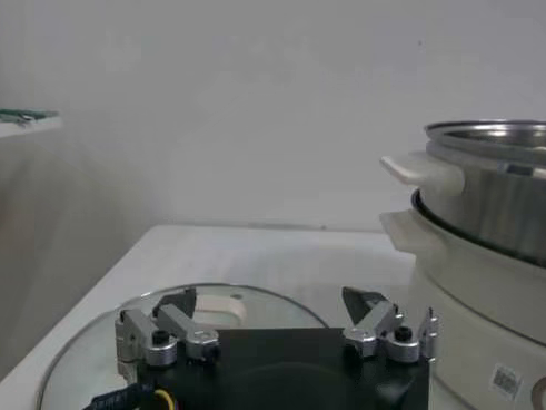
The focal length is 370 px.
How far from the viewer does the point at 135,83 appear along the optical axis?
63.7 centimetres

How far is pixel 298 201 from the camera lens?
2.258ft

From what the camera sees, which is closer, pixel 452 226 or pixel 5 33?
pixel 452 226

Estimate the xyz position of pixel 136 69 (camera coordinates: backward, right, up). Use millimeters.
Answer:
(-630, -241, 238)

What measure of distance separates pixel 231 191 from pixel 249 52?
24.4cm

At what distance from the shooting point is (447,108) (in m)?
0.626

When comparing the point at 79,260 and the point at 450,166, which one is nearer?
the point at 450,166

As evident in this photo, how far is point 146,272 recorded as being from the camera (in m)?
0.521

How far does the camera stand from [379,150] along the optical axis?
0.653 meters

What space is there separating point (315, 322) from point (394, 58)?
1.452ft

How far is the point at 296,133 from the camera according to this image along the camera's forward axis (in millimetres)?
651

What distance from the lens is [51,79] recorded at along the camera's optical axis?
640 millimetres

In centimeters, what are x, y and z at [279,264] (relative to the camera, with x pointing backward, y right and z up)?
(-55.7, 0.9, -9.0)

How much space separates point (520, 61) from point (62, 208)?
0.861m

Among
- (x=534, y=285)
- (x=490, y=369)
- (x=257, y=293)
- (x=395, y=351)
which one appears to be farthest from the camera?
(x=257, y=293)

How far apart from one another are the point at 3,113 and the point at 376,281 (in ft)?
1.875

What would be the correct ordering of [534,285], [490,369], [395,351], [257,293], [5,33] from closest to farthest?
[395,351] → [534,285] → [490,369] → [257,293] → [5,33]

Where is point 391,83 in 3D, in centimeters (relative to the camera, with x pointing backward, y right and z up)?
(-61.8, 19.6, 20.2)

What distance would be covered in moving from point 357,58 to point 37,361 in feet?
1.978

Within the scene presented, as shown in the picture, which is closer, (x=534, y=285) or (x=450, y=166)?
(x=534, y=285)

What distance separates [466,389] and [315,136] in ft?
1.475

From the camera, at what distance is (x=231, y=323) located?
1.052 feet

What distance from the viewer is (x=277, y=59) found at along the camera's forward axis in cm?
61.5
